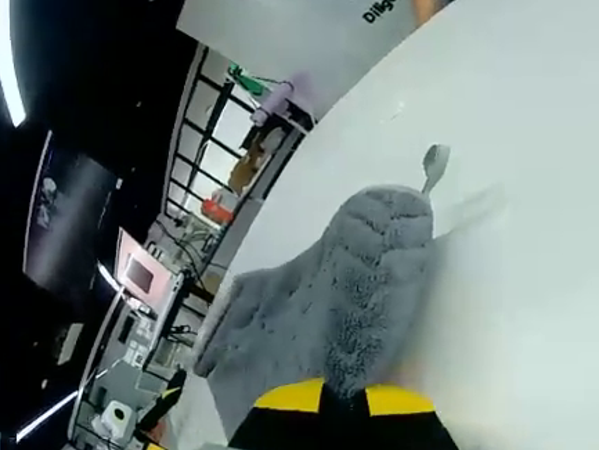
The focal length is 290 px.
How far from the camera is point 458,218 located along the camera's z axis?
153 mm

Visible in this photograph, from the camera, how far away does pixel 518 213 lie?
0.369ft

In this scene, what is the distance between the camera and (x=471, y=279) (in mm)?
122

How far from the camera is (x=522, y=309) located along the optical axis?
3.44 inches

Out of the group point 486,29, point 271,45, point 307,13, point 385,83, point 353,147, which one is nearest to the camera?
point 486,29

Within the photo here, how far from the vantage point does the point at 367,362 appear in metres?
0.102

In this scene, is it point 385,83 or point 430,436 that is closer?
point 430,436

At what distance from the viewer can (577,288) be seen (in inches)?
2.66

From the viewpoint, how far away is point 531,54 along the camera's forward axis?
0.490ft

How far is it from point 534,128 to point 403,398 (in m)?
0.163

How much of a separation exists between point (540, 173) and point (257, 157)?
3246mm

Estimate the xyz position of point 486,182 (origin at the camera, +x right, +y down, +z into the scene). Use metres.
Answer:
(0.109, -0.027, 0.145)

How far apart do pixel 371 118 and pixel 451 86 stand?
0.681 ft

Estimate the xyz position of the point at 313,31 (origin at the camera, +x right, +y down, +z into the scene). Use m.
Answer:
(0.048, -1.574, 1.986)

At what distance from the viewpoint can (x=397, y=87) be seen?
1.413 ft

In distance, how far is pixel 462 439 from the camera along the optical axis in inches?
3.03

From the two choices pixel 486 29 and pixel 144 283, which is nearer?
pixel 486 29

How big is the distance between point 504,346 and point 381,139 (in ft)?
1.035

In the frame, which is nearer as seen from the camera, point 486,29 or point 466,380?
point 466,380

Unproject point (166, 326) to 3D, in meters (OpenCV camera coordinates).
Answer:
(-0.330, 0.235, 0.624)

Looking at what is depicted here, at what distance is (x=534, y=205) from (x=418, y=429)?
113 millimetres

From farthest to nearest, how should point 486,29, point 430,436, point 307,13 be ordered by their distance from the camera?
point 307,13 → point 486,29 → point 430,436

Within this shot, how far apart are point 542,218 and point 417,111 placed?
23.8cm
